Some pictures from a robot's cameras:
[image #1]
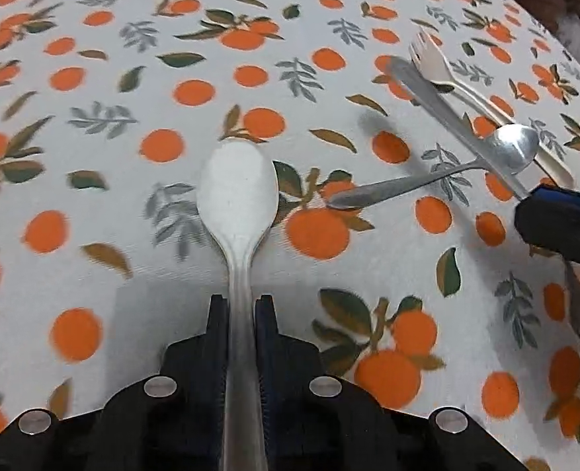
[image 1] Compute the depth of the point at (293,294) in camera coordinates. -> 15.7cm
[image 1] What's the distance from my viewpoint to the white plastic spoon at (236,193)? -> 15.6cm
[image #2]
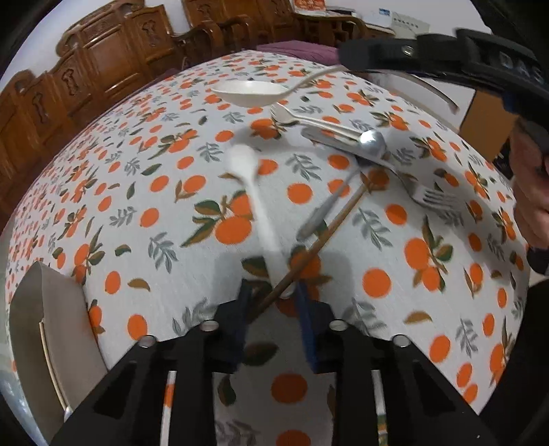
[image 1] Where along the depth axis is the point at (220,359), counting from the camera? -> 9.4cm
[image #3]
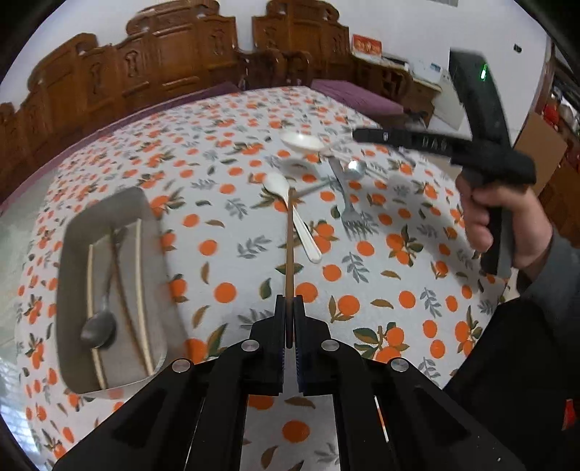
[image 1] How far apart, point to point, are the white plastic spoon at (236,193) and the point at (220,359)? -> 7.8cm
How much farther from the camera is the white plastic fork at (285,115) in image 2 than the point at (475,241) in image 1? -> 4.1cm
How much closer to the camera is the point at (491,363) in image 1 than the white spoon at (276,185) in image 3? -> 12.1cm
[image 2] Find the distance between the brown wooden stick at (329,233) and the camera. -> 14.7cm
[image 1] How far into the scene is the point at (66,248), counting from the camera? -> 15.0cm
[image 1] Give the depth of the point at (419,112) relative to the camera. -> 22.3cm
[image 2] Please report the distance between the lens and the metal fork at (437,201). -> 15.5cm
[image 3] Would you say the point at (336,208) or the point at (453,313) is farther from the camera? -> The point at (336,208)
